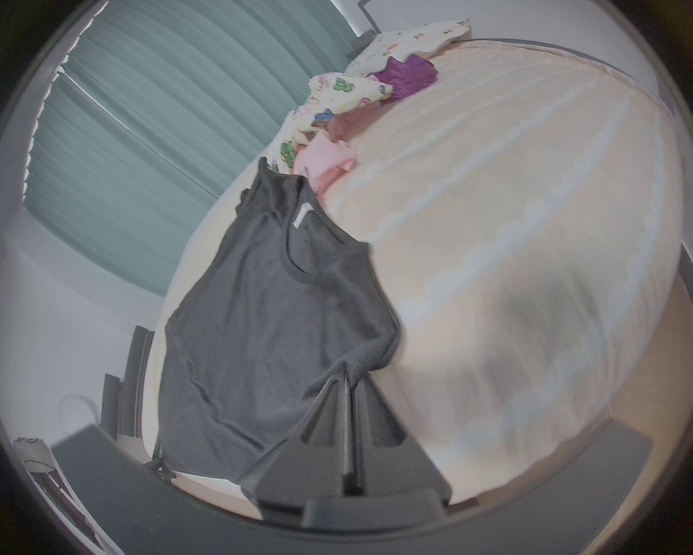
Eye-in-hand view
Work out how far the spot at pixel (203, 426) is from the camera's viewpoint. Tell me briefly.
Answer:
15.6 centimeters, roughly.
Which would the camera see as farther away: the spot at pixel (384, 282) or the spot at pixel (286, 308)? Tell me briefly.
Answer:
the spot at pixel (286, 308)
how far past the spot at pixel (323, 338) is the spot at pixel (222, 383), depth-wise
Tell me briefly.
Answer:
I'd say 4.8 centimeters.
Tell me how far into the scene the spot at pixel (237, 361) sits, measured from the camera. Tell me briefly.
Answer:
It's 17.8 centimeters away.
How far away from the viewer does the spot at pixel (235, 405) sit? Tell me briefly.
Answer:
Estimated at 15.2 centimeters.
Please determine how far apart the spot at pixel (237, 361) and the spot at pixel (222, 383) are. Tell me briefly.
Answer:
About 4.2 centimeters.
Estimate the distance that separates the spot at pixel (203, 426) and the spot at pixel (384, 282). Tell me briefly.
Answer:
approx 27.7 centimeters
